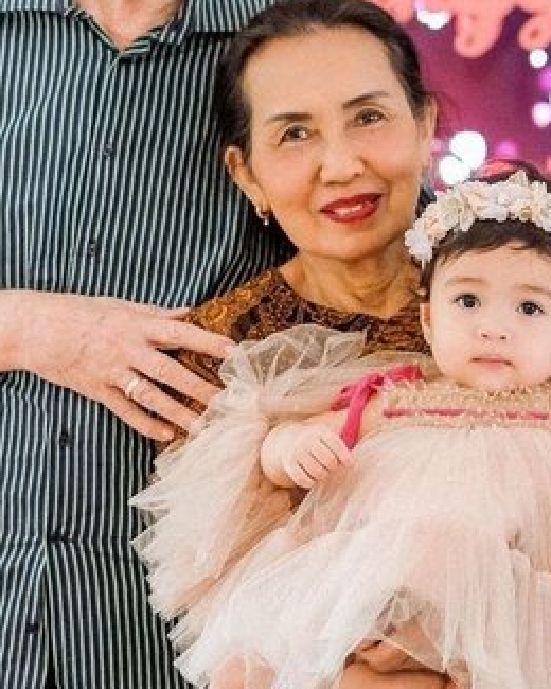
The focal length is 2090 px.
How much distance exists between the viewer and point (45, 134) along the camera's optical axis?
6.91ft

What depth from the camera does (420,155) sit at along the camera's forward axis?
6.73 ft

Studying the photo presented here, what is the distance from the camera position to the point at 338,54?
200cm

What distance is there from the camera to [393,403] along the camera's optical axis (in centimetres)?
191

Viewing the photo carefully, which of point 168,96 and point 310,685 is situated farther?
point 168,96

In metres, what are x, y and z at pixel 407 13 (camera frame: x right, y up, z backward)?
(0.20, 0.50, -3.15)

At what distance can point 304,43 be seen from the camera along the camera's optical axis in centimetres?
200

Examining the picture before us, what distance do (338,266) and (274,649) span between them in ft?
1.38

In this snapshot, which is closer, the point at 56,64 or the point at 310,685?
the point at 310,685

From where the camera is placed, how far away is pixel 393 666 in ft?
5.81

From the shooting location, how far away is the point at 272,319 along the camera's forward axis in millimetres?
2025

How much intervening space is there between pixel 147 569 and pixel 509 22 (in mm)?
1614

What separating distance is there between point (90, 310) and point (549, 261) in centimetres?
44

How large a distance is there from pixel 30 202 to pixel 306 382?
35cm

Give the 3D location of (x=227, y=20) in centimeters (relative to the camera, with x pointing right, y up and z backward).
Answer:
(-5, 33, -215)

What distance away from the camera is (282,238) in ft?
7.07

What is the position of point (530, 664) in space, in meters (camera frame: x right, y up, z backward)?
(0.22, -0.27, -1.78)

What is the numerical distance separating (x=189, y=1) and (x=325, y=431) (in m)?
0.53

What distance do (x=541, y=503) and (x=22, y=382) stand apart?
54 cm

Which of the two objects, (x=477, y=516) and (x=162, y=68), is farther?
(x=162, y=68)

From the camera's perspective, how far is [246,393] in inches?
76.4
